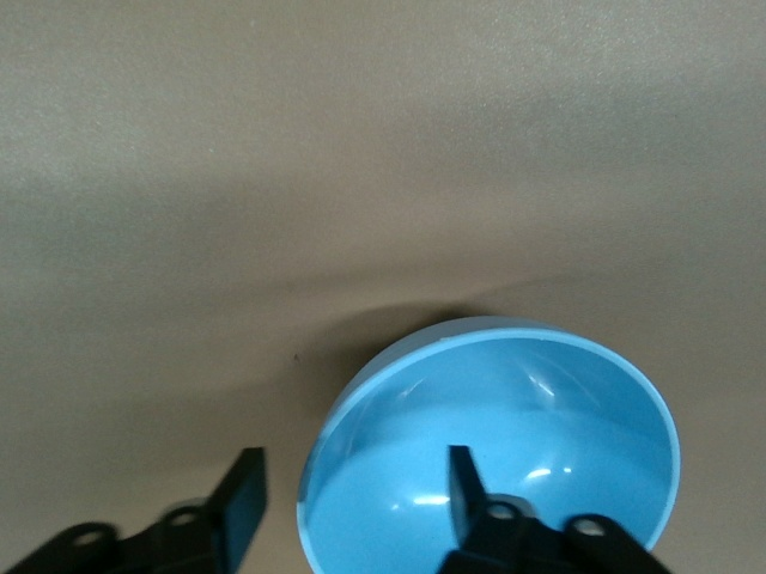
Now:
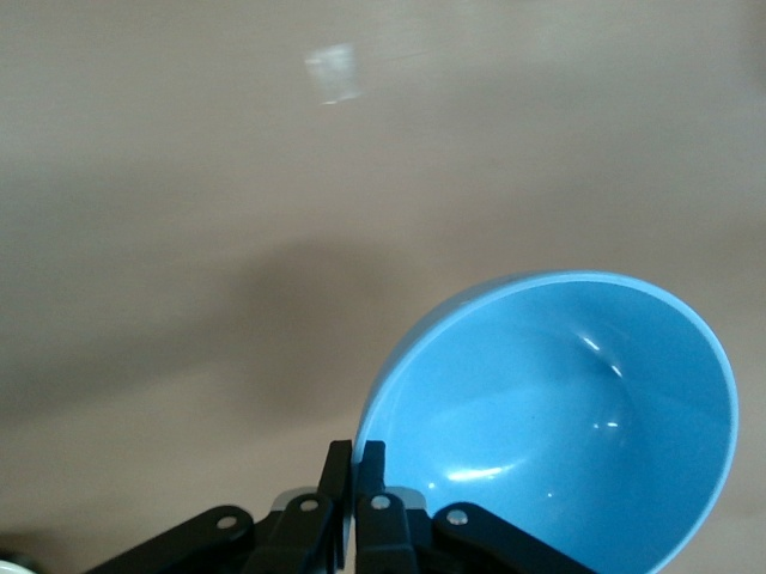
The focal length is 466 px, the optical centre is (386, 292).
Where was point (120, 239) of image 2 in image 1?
[470, 232]
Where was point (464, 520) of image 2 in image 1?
on the gripper
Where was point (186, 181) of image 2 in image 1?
[579, 149]
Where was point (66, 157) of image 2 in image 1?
[430, 102]
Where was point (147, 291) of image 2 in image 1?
[487, 311]
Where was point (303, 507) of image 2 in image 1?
on the gripper
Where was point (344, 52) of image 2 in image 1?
out of view
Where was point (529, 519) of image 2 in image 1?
out of view
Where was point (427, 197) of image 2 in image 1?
out of view
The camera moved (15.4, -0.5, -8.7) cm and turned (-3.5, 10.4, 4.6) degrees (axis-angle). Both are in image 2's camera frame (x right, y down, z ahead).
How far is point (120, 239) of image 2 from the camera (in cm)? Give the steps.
Same point in image 1: (470, 232)
Lens distortion: small
Corrected for the turn = (470, 232) rotated by (3.5, -10.4, -4.6) degrees = (379, 201)
Parallax in x = 379 - 120 = 259 px
Pixels from centre = 379 - 386 = -7 px
Depth = (focal length * move right - pixels from centre * move ahead) / parallax = (466 * 15.4 - (-7) * (-8.7)) / 259 = (7176.4 - 60.9) / 259 = 7115.5 / 259 = 27.5 cm
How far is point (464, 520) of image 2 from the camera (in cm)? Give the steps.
Same point in image 1: it moves with the camera, so can't triangulate
Depth by eye ~ 10.7 cm
